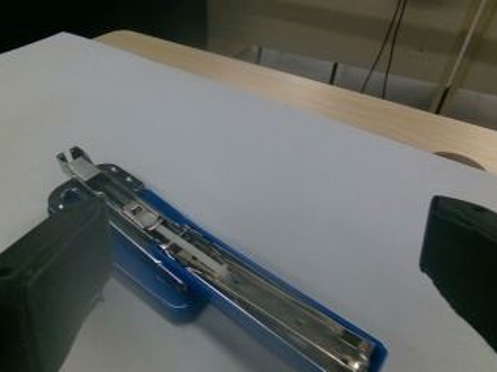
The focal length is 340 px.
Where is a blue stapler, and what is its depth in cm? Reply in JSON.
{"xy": [186, 272], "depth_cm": 15.9}
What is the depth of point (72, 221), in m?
0.076
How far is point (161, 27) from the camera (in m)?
1.070
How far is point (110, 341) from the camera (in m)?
0.167
